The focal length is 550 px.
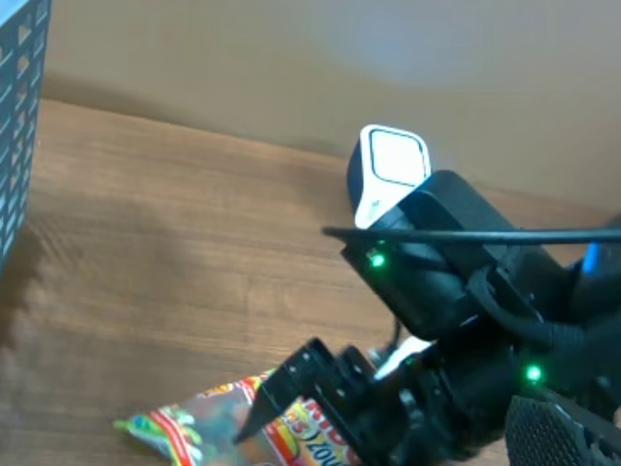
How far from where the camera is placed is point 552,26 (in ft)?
2.337

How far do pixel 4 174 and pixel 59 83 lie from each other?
40.2cm

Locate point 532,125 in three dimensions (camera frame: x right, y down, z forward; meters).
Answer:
(0.306, -0.151, 0.804)

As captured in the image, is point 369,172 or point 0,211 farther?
point 369,172

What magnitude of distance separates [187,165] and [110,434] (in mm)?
370

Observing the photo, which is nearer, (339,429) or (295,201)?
(339,429)

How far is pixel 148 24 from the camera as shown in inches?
25.83

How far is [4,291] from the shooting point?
44.1cm

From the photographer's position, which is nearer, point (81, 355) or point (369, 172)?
point (81, 355)

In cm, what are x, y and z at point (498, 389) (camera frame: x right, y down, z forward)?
(8.6, 7.2, 26.7)

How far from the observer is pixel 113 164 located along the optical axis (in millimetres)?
627

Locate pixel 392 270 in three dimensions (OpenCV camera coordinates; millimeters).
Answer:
(39, 18, 273)

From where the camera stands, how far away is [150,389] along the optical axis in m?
0.418

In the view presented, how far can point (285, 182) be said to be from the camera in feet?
2.308

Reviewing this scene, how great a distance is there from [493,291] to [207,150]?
52.1 centimetres

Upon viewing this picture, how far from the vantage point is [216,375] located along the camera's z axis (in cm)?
44.8

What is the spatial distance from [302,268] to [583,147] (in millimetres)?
496

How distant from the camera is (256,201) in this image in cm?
65.6

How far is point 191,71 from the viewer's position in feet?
2.304

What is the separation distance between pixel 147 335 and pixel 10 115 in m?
0.217

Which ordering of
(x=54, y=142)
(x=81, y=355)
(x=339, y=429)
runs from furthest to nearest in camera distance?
1. (x=54, y=142)
2. (x=81, y=355)
3. (x=339, y=429)

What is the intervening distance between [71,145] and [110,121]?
0.080 metres

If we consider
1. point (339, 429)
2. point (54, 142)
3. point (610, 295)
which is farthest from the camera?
point (54, 142)
